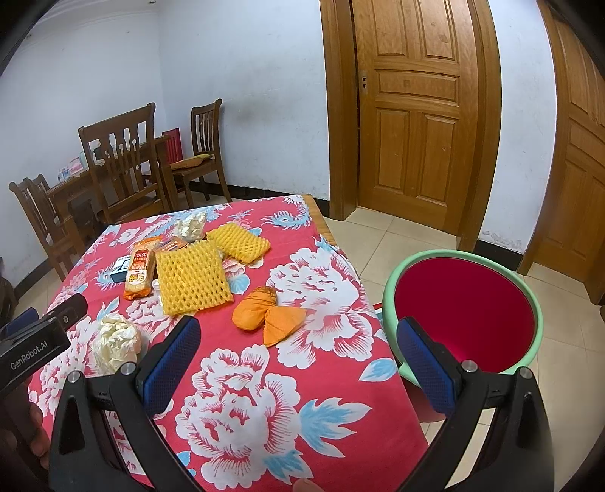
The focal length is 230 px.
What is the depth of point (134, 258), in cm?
27.9
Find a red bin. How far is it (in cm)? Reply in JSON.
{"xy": [463, 314], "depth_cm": 35.7}
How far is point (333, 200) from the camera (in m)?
1.513
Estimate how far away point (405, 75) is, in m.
1.009
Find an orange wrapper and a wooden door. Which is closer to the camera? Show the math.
Orange wrapper: pixel (270, 314), depth ~ 22.1 cm
Wooden door: pixel (416, 110), depth ~ 110.4 cm
Depths: 22.1 < 110.4
Closer: orange wrapper
